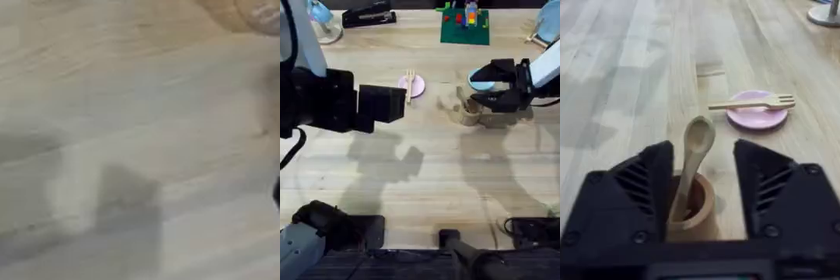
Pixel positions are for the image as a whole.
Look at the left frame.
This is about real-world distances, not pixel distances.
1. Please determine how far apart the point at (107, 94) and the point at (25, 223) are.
Approximately 10.7cm
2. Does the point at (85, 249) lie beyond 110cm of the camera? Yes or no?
No
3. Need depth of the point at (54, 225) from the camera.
Approximately 42.5cm
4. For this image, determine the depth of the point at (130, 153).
Approximately 44.8cm
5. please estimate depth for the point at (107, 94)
Approximately 44.5cm
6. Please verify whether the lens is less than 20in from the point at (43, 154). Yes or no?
Yes
